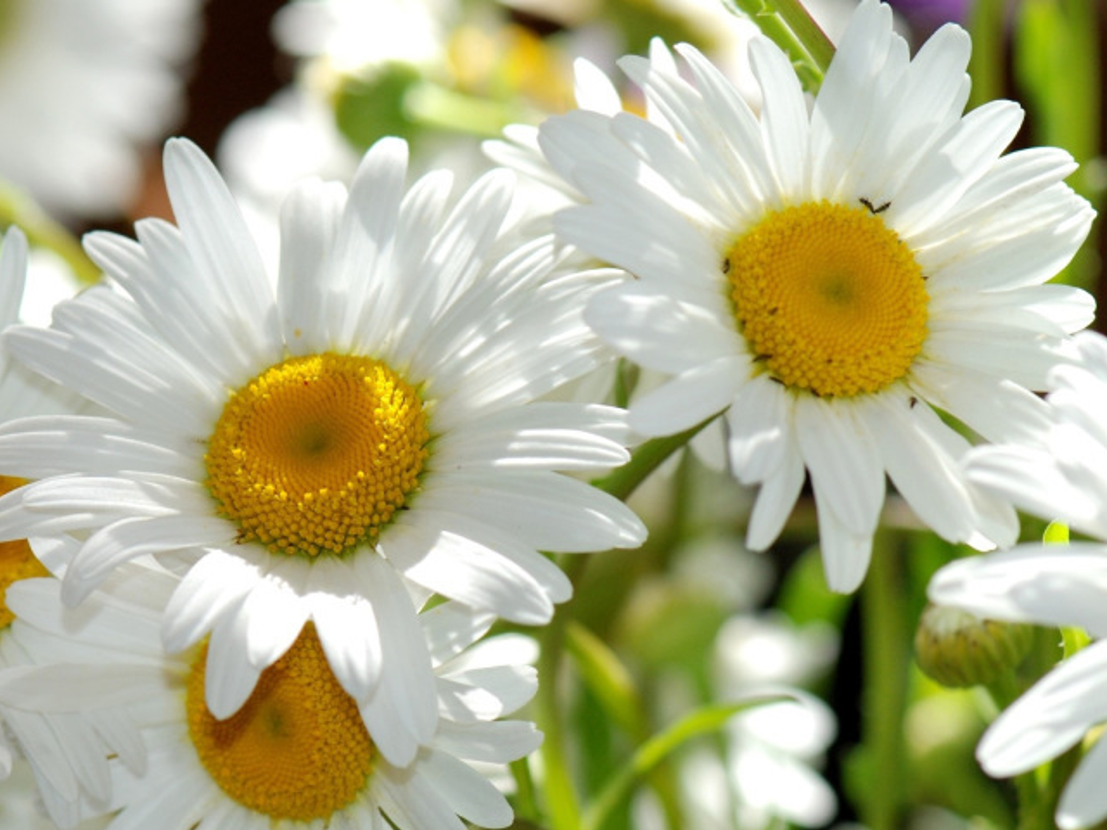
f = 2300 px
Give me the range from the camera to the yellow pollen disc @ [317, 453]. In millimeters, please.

roughly 194 millimeters

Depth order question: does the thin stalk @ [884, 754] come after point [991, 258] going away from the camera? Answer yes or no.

yes

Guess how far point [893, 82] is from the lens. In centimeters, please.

roughly 18.8 centimeters

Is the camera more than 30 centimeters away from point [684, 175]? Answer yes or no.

no

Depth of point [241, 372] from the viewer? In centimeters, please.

roughly 20.0 centimeters

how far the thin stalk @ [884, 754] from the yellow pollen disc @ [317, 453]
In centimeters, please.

roughly 8.5 centimeters

